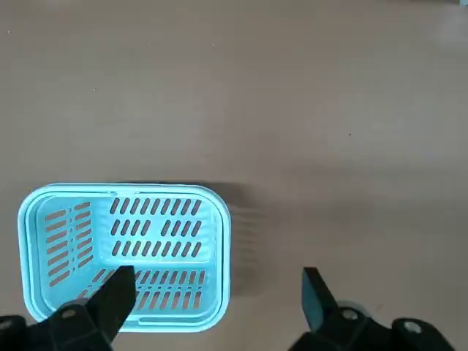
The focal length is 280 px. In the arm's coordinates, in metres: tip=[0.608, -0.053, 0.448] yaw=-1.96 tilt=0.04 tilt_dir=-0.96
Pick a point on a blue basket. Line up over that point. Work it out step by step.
Blue basket: at (220, 256)
Going straight down, the gripper lands at: (230, 184)
Gap right in the image ≈ -0.014 m
Gap up in the image ≈ -0.093 m
Image right, in the arm's axes = (cos(yaw), sin(yaw)) = (cos(-1.96), sin(-1.96)) = (-0.379, -0.925)
Image up, in the arm's axes = (-sin(yaw), cos(yaw)) = (0.925, -0.379)
Move = gap right × image right + gap up × image up = -0.014 × (-0.379, -0.925) + (-0.093) × (0.925, -0.379) = (-0.081, 0.048) m
New position = tip + move = (0.608, -0.053) + (-0.081, 0.048) = (0.527, -0.005) m
Distance to move = √((-0.081)² + 0.048²) = 0.094 m
Lined up before the move (within 0.02 m)? 0.094 ≥ 0.02, so no
